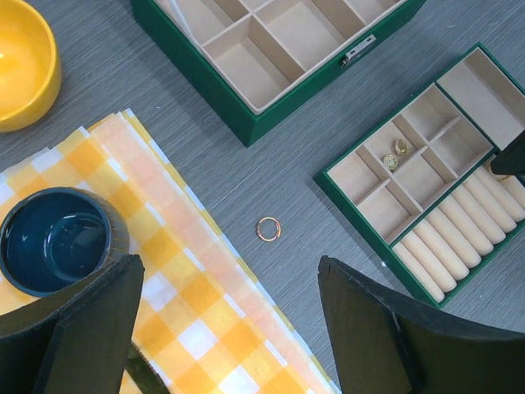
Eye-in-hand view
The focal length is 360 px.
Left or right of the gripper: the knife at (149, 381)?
That's left.
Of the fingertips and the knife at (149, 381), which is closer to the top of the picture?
The fingertips are closer to the top edge than the knife at (149, 381).
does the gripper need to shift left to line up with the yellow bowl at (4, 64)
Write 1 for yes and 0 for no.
1
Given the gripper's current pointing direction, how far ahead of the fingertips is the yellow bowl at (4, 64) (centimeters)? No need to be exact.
Close to 22 cm.
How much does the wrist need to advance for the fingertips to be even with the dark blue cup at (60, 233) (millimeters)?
Roughly 101 mm.
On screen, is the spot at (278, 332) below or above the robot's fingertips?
The spot at (278, 332) appears below the robot's fingertips in the image.
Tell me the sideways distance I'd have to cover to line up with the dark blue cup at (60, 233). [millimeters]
Roughly 145 mm to the left.
